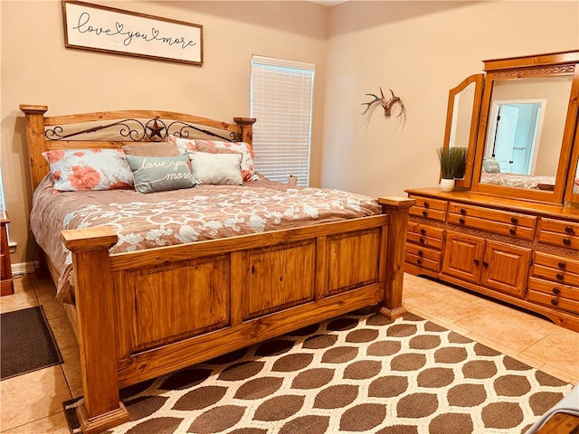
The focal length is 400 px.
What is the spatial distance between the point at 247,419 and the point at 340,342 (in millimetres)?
843

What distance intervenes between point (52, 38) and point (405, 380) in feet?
11.8

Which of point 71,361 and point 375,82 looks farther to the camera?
point 375,82

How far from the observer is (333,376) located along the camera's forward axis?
2055mm

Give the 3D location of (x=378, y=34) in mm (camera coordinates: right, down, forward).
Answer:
(941, -1925, 4227)

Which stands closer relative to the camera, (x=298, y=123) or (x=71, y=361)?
(x=71, y=361)

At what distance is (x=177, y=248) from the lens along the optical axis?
70.1 inches

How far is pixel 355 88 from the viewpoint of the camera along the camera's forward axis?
15.0 ft

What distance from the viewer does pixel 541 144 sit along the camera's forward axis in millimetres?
2975

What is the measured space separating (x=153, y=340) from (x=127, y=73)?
108 inches

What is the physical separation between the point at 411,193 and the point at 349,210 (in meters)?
1.36

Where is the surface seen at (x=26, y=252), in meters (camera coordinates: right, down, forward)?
(-2.24, 0.30, 3.41)

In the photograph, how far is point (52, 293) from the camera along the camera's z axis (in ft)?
9.89

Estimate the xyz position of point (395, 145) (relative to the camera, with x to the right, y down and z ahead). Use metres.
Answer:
(1.11, -0.75, 4.19)

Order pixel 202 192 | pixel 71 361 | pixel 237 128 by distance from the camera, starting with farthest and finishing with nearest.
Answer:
pixel 237 128
pixel 202 192
pixel 71 361

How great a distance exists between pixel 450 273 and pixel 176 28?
3.33m

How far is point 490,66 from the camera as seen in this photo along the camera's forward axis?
3.20 meters

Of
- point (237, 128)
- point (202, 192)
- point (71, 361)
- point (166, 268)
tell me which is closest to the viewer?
point (166, 268)

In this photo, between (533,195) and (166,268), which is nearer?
(166,268)

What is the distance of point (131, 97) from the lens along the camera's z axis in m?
3.68

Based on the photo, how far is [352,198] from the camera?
2.57m

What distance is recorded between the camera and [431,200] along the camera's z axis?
3.41 meters

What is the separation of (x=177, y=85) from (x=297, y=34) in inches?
63.1
